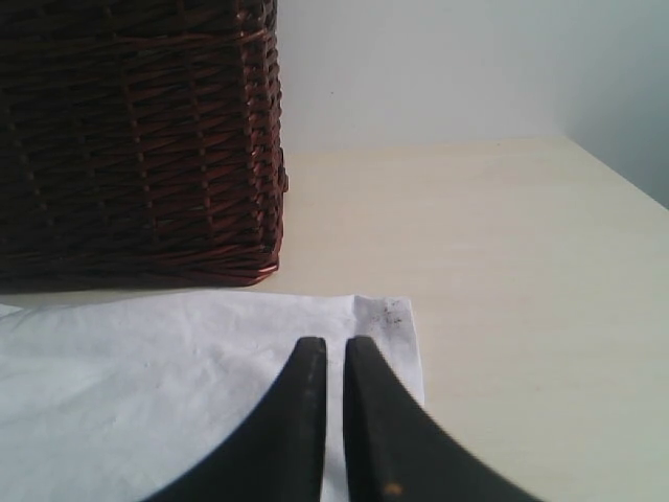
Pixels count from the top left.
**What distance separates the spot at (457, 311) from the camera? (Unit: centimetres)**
Its depth is about 41.8 centimetres.

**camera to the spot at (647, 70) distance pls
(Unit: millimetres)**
The depth is 674 millimetres.

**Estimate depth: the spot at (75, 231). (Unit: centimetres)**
That's 42.2 centimetres.

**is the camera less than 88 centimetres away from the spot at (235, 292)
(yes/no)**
Yes.

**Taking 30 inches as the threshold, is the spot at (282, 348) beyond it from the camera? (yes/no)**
No.

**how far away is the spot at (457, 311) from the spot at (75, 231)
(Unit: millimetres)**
I'd say 316 millimetres.

